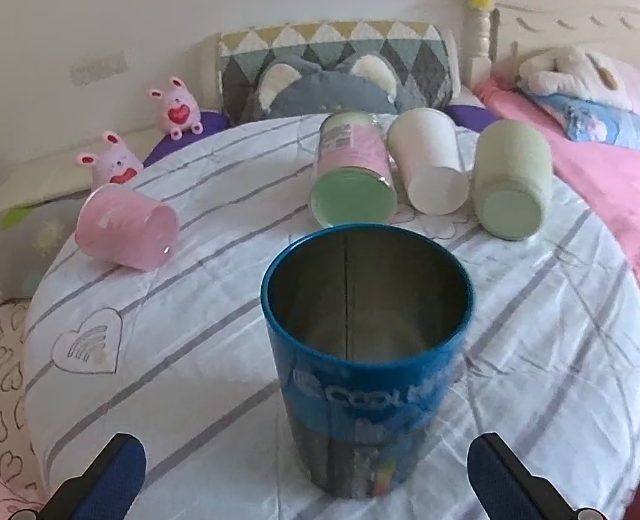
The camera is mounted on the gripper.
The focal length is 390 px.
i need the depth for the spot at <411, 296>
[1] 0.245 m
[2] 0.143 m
[2]
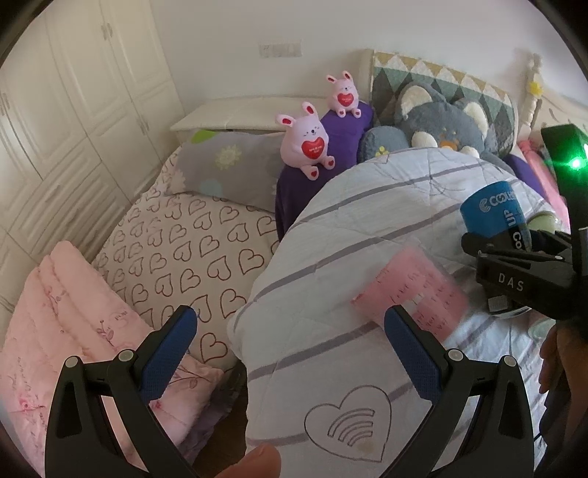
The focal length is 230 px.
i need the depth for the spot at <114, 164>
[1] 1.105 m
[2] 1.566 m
[1]
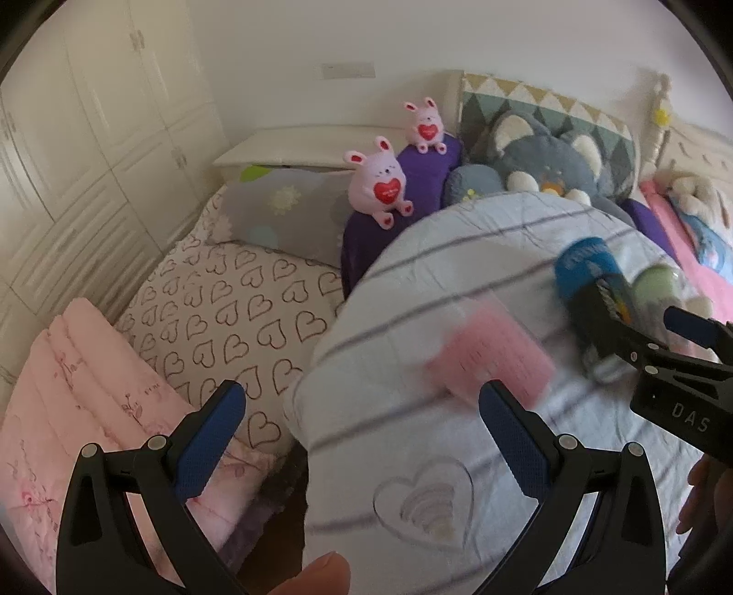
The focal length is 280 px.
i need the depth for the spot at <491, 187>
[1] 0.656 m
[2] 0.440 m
[1]
